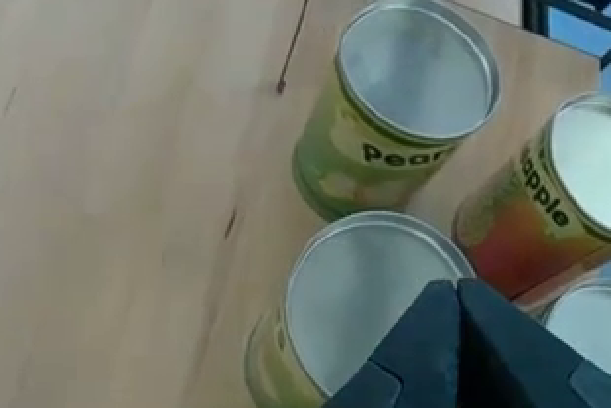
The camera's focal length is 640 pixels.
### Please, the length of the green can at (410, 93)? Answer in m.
0.112 m.

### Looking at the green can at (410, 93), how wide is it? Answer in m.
0.061 m.

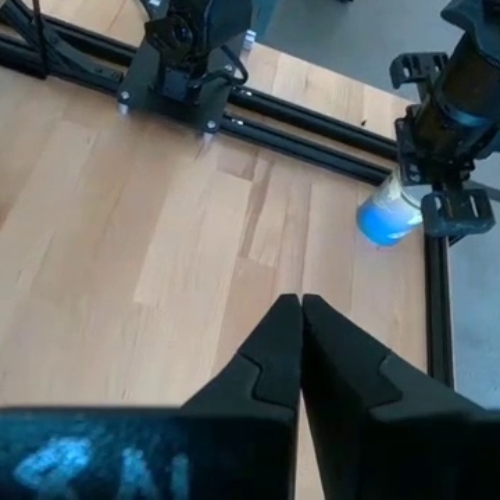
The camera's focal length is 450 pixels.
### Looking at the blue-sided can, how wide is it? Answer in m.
0.061 m.

